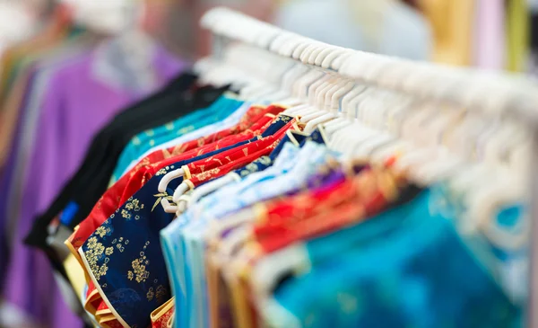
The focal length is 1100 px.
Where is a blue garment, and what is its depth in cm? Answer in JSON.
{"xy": [175, 130], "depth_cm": 159.6}
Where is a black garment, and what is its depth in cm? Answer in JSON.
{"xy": [116, 144], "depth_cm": 161.9}
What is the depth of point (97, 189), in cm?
157.5
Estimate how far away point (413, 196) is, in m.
1.171
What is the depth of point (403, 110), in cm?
127.3
